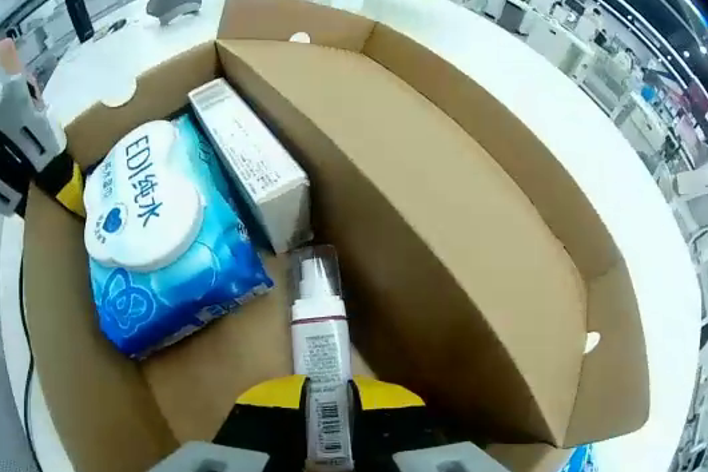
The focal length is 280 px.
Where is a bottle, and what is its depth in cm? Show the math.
Position in the image: (318, 313)
Edges: (294, 362), (349, 358)
Size in the image = √((349 − 294)² + (362 − 358)²) = 55 px
Physical size ≈ 2.5 cm
Depth = focal length × physical size / size in the image = 280 × 2.5 / 55 = 12.7 cm
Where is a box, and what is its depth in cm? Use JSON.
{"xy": [270, 179], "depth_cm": 12.1}
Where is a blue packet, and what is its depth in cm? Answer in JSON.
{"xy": [172, 258], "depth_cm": 11.3}
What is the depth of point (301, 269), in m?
0.144
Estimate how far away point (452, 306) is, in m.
0.087
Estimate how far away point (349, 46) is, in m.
0.209
